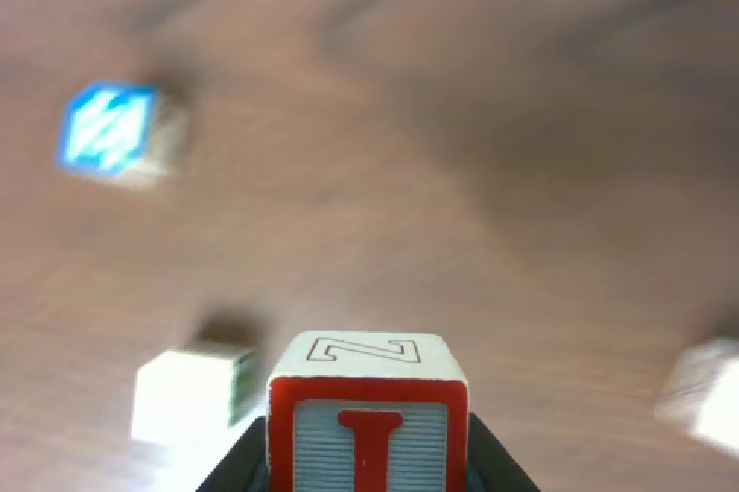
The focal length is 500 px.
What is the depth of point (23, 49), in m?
0.235
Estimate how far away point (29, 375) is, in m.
0.233
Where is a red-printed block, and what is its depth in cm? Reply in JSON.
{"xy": [367, 387], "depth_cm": 7.3}
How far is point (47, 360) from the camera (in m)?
0.232
